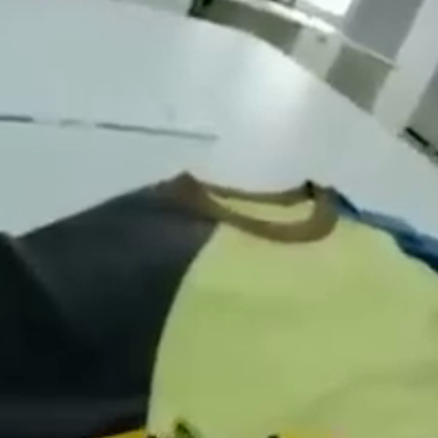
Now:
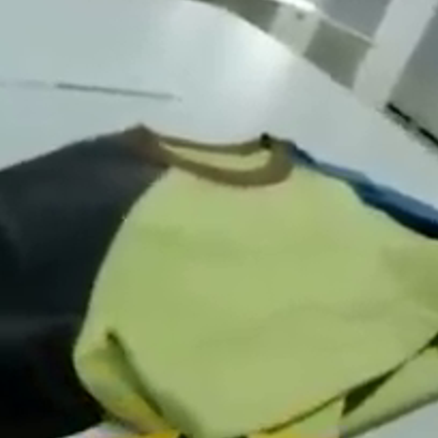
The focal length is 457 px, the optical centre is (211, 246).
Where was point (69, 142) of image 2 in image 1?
[114, 193]
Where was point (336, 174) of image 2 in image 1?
[377, 224]
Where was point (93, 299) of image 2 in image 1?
[156, 379]
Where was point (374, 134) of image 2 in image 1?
[408, 173]
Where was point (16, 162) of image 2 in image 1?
[60, 215]
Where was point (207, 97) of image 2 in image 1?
[246, 138]
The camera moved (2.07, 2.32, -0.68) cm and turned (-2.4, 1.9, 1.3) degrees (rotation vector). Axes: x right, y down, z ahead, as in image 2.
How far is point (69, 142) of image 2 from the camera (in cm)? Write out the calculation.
Same point in image 1: (114, 193)
Lens distortion: too large to triangulate
Depth by eye ≈ 27.0 cm
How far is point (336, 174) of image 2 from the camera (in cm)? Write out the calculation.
Same point in image 1: (377, 224)
Lens distortion: too large to triangulate
Depth by eye ≈ 37.1 cm
